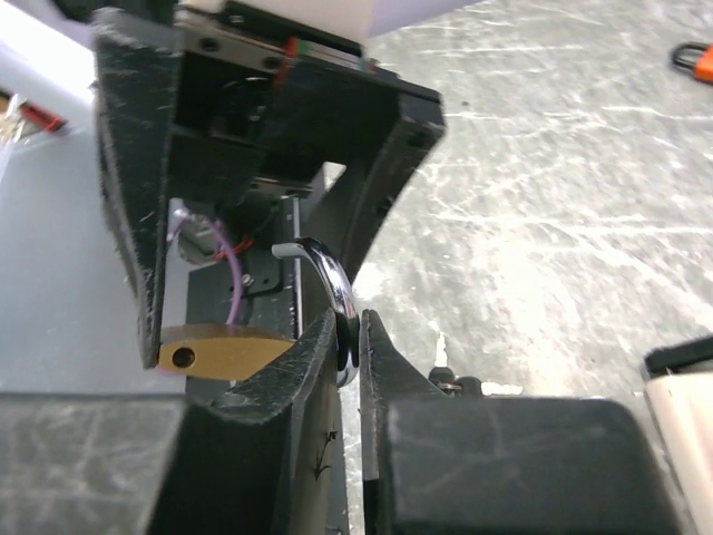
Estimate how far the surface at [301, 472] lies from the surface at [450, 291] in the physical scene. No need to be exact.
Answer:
That's roughly 345 millimeters.
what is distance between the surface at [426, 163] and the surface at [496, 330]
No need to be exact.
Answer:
Approximately 200 millimeters.
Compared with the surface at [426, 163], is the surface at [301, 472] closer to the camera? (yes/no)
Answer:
yes
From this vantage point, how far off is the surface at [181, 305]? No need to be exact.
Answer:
Approximately 483 millimeters.
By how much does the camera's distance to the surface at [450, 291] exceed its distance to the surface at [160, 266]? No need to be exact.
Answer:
Looks like 253 millimeters.
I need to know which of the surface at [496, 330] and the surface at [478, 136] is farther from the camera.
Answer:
It's the surface at [478, 136].
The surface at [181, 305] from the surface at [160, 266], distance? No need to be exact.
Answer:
Around 357 millimeters, point to point.
